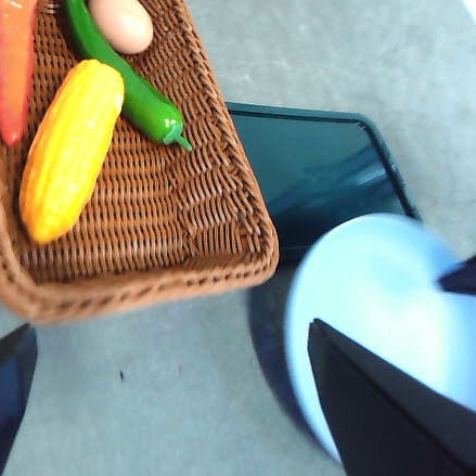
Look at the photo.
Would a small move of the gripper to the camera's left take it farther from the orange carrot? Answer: no
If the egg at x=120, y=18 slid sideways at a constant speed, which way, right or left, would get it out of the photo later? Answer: right
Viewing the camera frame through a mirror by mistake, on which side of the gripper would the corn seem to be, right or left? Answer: right
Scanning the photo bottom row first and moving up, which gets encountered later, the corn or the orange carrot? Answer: the orange carrot
